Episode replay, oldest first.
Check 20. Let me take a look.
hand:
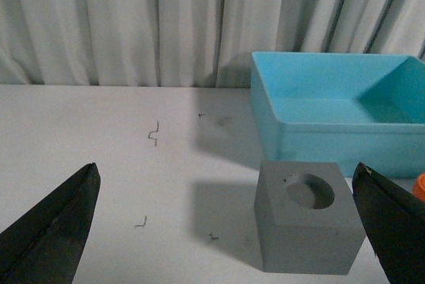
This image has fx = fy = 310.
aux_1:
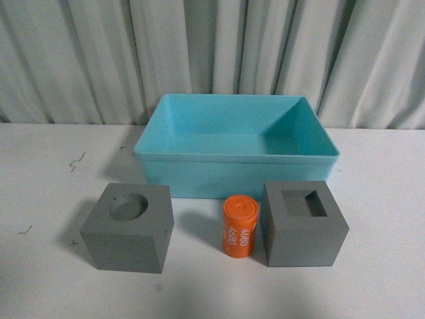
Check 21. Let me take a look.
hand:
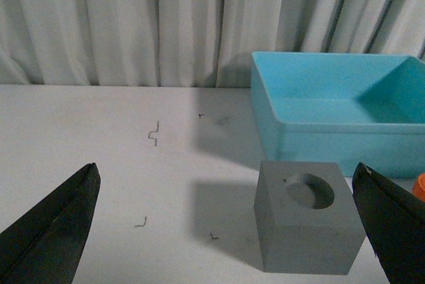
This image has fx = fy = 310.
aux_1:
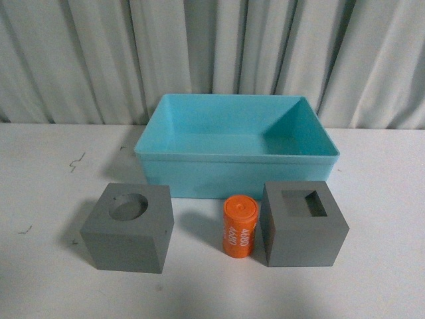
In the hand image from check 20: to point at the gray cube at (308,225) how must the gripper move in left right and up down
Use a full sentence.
You point straight at the gray cube at (308,225) after moving 101mm right and 176mm down.
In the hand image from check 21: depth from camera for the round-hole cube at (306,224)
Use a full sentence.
From where the picture was taken, the round-hole cube at (306,224) is about 290mm away.
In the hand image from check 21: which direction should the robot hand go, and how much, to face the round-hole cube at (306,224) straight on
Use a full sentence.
The horizontal and vertical correction to target the round-hole cube at (306,224) is 99mm right and 176mm down.
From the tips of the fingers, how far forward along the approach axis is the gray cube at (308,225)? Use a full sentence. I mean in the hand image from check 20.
Measured along the approach axis, the fingertips are short of the gray cube at (308,225) by 115mm.
